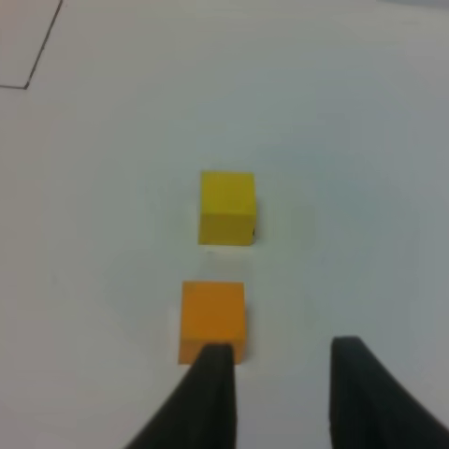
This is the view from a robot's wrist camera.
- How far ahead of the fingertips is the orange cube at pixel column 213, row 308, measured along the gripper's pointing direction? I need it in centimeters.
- approximately 21.1 centimeters
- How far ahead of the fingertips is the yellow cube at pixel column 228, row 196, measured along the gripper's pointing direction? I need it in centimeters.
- approximately 28.7 centimeters
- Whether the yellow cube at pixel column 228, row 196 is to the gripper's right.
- no
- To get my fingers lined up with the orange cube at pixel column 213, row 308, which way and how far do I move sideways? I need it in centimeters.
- 2.4 centimeters to the left
